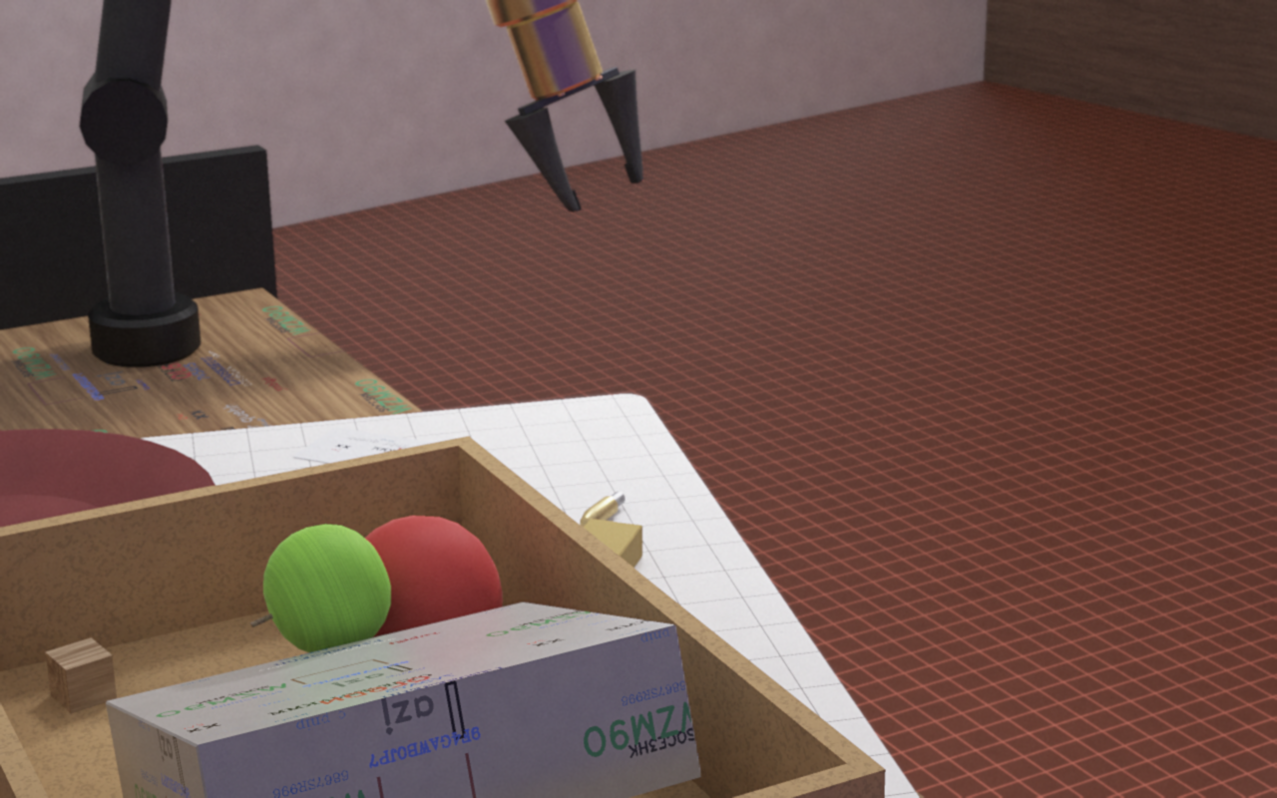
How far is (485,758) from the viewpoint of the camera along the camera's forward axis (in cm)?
79.7

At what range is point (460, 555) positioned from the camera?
992mm

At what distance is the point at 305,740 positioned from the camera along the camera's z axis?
2.515 ft

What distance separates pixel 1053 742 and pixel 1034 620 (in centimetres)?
28.6

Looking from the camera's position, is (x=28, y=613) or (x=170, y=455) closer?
(x=28, y=613)

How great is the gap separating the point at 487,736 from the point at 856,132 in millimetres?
4109

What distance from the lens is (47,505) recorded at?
123.1 cm

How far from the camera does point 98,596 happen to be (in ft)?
3.45

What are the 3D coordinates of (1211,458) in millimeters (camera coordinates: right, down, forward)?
(808, 84, 2944)

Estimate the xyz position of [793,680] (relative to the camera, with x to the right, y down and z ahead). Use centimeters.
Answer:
(7.6, 13.9, 102.9)

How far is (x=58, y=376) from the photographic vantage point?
1.46m

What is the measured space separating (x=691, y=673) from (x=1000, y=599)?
65.67 inches

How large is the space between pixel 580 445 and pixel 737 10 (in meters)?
3.52

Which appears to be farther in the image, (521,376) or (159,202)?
(521,376)

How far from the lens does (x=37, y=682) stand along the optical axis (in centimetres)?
102.8

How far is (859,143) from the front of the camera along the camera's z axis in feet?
15.43

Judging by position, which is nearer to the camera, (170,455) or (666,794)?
(666,794)
